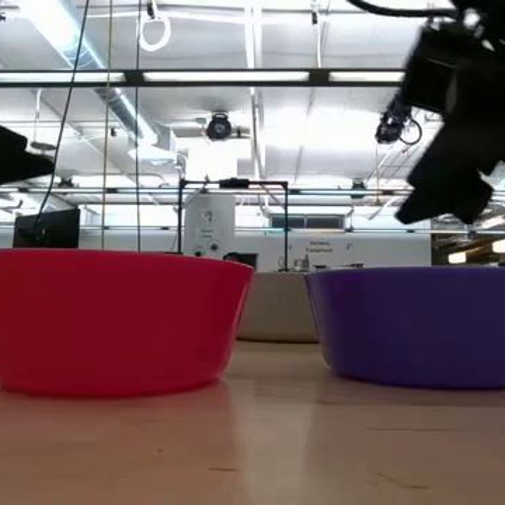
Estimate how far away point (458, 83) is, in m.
0.28
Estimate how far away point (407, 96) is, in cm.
35.8
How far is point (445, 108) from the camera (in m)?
0.35
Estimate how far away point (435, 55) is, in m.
0.32
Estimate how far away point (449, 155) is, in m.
0.27
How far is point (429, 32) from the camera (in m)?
0.32
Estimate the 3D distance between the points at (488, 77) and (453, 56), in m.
0.06
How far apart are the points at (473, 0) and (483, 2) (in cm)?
0.9
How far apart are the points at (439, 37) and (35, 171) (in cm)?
35.3
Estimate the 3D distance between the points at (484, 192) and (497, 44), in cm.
9.8
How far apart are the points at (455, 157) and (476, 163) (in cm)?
1.4
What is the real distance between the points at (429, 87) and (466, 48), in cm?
3.6
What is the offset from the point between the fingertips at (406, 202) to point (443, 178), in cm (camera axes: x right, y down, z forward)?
1.6, -1.2, -2.0
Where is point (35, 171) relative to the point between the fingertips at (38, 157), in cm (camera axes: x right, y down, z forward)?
-1.7, 0.7, 3.1
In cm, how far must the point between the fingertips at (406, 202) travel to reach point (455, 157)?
4.0
